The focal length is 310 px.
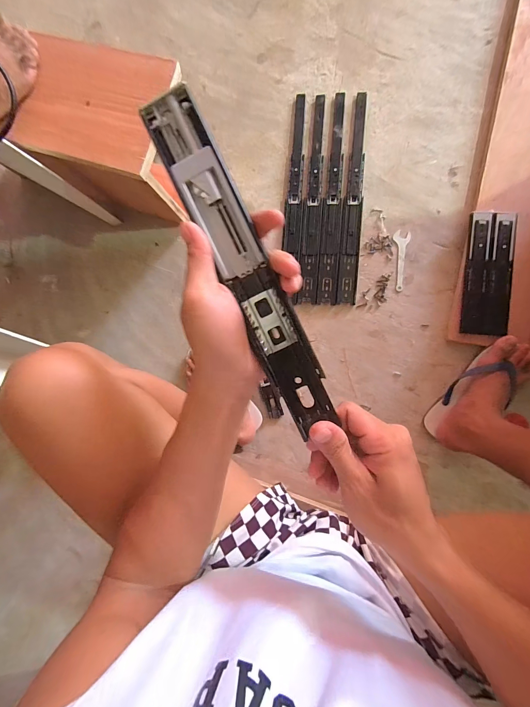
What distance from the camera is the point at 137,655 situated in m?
0.208

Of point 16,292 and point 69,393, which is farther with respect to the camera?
point 16,292

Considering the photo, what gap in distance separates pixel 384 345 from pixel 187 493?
56.1 centimetres

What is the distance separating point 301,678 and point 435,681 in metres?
0.122

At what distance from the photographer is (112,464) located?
11.42 inches

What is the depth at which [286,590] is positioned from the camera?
299mm

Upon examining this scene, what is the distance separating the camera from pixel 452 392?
2.159ft

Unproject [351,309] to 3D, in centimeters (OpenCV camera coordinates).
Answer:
(20.0, -10.3, 70.8)

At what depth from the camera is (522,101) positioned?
65.8 centimetres

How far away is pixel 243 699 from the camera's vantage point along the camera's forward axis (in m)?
0.186

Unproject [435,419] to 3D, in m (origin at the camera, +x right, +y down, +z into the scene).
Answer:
(0.367, 0.142, 0.655)

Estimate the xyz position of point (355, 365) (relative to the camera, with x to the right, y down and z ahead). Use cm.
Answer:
(21.0, 2.7, 70.4)

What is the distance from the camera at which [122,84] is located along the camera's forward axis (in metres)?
0.540

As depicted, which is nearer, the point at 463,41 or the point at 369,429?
the point at 369,429

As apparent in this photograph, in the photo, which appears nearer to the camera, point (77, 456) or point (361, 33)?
point (77, 456)

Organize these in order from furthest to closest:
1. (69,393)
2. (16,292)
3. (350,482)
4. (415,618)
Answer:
(16,292)
(415,618)
(69,393)
(350,482)

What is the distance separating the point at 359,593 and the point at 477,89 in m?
0.998

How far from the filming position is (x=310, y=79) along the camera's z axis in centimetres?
73.8

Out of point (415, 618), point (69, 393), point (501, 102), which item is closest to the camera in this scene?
point (69, 393)

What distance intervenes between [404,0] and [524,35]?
0.281 m

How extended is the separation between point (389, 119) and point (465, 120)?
0.538 ft

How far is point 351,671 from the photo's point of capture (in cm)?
22.8

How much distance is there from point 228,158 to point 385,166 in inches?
14.84
